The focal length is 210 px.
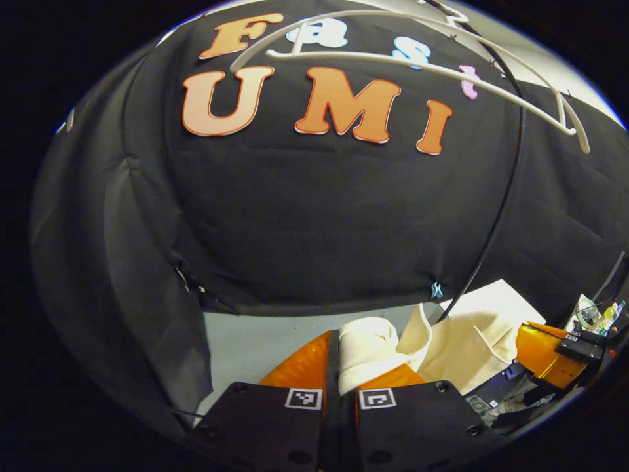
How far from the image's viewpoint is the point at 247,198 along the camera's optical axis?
768 mm

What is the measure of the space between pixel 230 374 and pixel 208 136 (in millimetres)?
1260

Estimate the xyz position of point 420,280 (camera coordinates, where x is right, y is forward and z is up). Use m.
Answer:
(0.736, 1.296, -0.354)

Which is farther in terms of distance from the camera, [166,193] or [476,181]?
[476,181]

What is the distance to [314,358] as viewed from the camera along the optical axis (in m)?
0.091

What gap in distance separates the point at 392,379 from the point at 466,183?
1243mm

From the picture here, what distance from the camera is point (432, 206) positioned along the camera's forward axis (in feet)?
3.114

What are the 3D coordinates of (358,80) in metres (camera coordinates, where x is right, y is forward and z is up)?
(0.131, 0.550, 0.644)

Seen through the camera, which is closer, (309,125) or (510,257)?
(309,125)

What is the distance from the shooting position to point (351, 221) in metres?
0.908

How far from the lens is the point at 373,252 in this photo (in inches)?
41.09

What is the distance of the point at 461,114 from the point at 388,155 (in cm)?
52.3

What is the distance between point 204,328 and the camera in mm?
1014

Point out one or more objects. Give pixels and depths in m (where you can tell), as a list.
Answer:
- cream-coloured cloth garment (373,344)
- grey floor (249,339): 1.062 m
- thin black rail (510,184): 0.317 m
- white plastic clothes hanger (422,62)

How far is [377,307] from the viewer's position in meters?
1.301

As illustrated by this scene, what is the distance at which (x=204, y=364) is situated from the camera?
0.824 m

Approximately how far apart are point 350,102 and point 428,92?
1.272 ft
